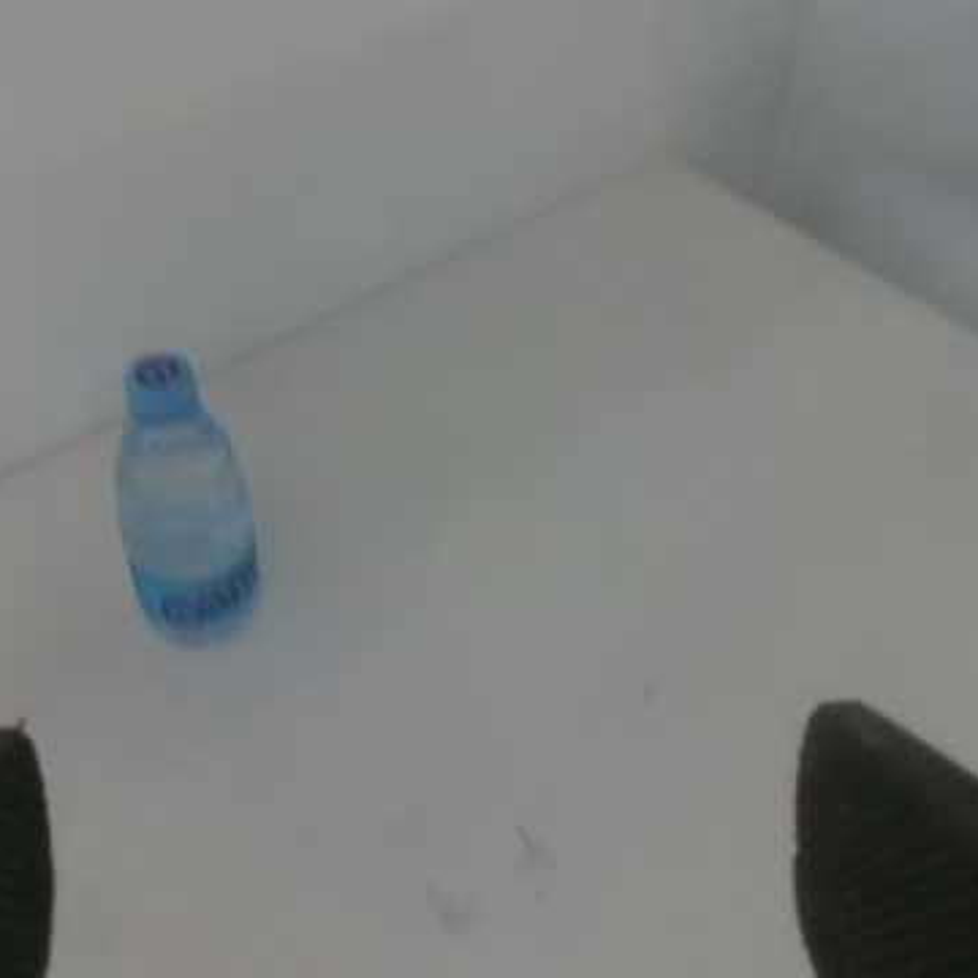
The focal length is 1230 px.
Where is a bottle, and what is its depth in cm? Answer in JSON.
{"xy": [180, 479], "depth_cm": 56.9}
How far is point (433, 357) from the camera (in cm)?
80.4
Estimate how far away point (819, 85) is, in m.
0.990
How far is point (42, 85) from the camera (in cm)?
60.2
